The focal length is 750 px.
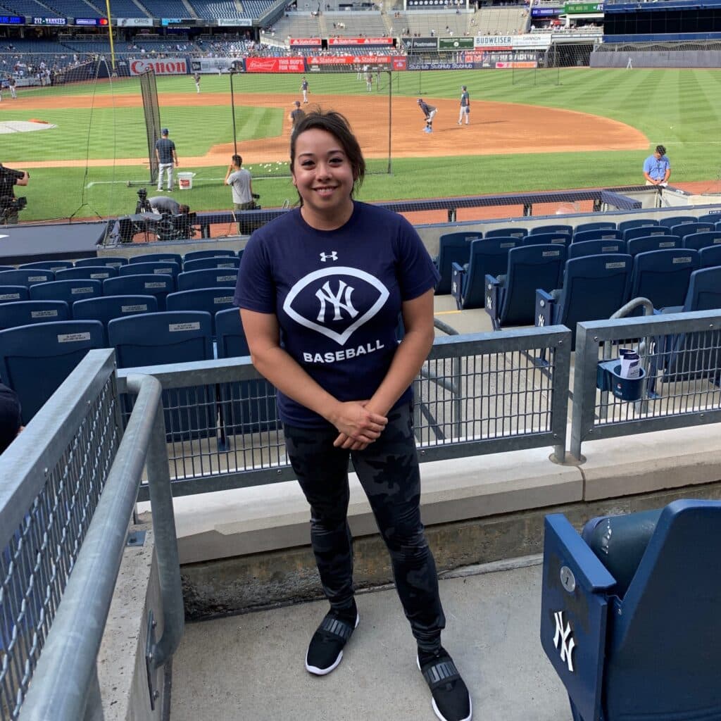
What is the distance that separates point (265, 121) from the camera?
31078mm

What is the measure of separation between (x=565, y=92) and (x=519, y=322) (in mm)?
36061

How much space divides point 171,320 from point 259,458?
1.36m

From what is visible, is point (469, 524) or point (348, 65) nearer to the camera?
point (469, 524)

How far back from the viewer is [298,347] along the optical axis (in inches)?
101

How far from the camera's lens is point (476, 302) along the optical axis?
9148 millimetres

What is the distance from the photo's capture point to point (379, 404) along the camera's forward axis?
2.52 meters

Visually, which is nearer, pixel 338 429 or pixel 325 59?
pixel 338 429

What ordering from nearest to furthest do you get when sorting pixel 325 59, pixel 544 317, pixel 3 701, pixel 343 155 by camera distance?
pixel 3 701 → pixel 343 155 → pixel 544 317 → pixel 325 59

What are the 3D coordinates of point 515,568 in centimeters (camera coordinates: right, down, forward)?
(72, 97, 351)

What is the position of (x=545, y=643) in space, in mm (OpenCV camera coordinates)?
(589, 900, 2402)

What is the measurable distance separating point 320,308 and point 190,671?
1555mm

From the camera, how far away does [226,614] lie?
3258 millimetres

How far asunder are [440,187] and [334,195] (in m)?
16.9

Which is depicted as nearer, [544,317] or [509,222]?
[544,317]

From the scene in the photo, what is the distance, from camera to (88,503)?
213 centimetres

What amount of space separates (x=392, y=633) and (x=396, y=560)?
537 mm

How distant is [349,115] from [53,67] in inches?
673

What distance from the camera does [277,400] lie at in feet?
9.03

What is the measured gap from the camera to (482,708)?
2730 mm

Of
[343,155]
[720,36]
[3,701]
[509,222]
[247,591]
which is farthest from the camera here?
[720,36]

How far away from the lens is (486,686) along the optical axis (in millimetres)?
2830

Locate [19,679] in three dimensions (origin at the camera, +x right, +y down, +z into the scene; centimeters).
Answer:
(-65, 61, 144)
